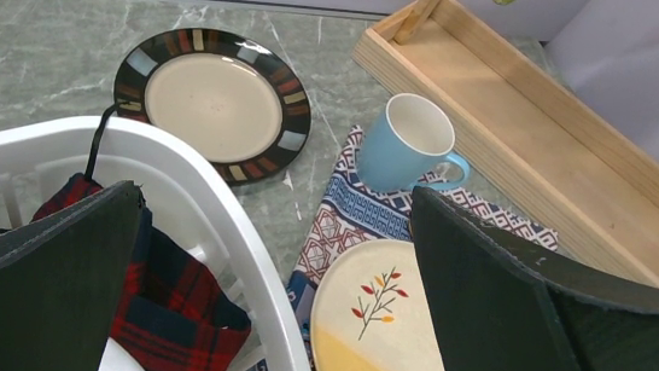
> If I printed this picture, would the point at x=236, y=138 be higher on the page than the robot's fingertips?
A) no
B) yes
B) yes
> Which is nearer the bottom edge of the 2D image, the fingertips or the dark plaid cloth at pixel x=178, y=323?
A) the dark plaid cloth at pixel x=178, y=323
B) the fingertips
A) the dark plaid cloth at pixel x=178, y=323
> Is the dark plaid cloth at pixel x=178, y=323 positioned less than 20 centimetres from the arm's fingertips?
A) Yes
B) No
A) Yes
